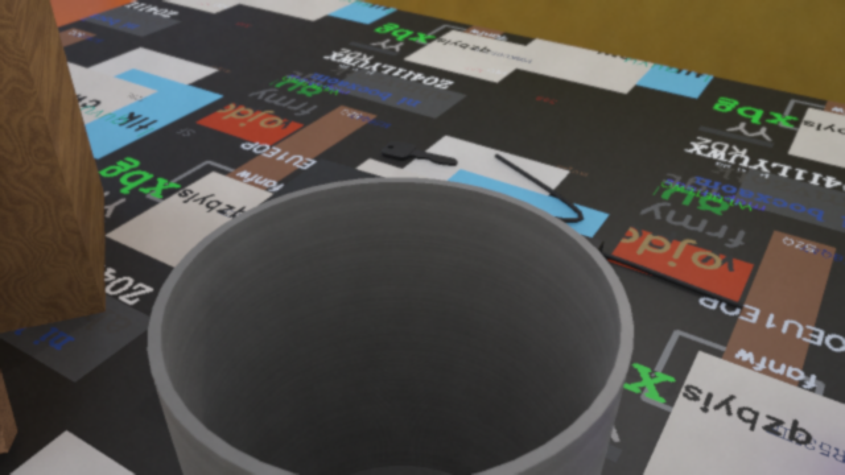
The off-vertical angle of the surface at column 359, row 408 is 2 deg.
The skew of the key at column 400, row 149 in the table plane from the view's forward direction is 66 deg.
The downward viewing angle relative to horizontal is 35 deg.
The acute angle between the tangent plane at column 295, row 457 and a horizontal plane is 88 deg.
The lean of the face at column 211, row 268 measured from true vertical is 1 deg.
